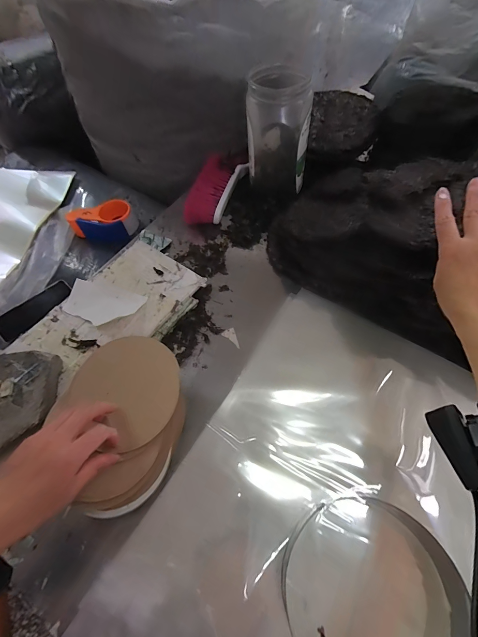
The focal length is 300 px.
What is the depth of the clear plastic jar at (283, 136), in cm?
58.0
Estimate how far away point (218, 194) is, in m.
0.622
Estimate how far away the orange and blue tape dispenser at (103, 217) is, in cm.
72.5
